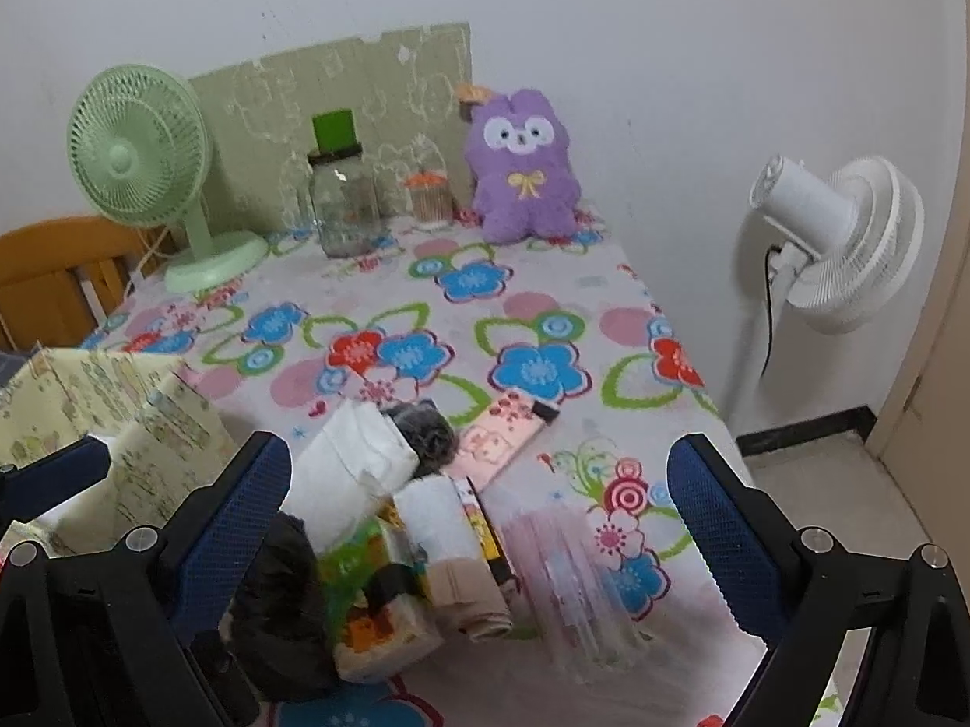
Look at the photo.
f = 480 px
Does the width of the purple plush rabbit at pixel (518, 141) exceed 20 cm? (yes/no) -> no
